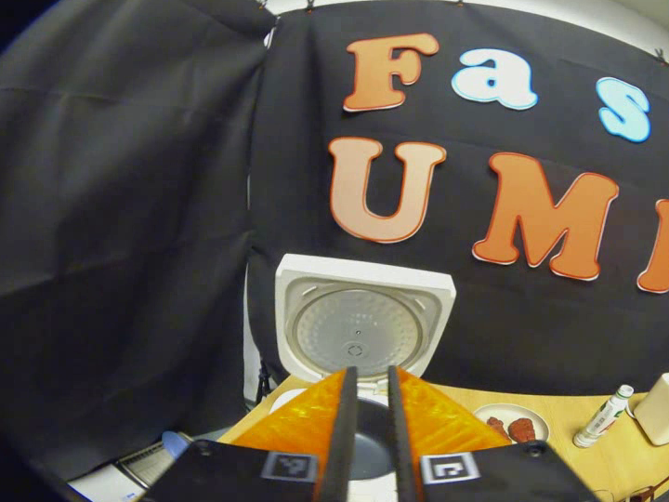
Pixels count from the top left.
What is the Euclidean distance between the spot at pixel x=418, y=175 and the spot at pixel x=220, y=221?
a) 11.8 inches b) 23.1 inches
b
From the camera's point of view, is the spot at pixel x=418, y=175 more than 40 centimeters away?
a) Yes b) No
a
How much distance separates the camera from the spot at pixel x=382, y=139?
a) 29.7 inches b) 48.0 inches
a
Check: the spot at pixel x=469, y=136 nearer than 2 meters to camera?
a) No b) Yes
b
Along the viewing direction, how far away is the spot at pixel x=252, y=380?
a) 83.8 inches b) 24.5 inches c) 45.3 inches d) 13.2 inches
c
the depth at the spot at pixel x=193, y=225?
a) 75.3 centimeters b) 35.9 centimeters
a
